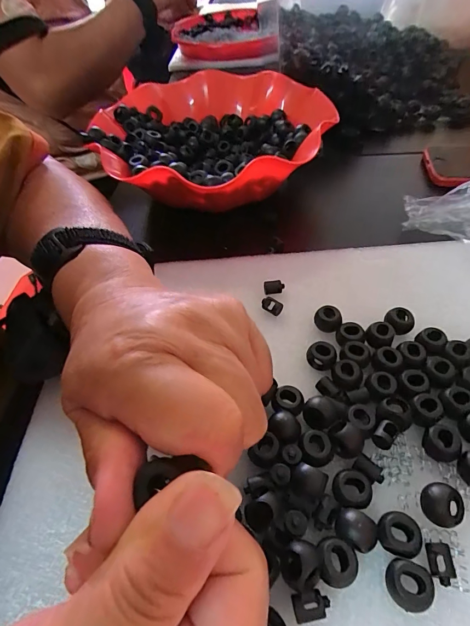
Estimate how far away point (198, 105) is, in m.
0.325
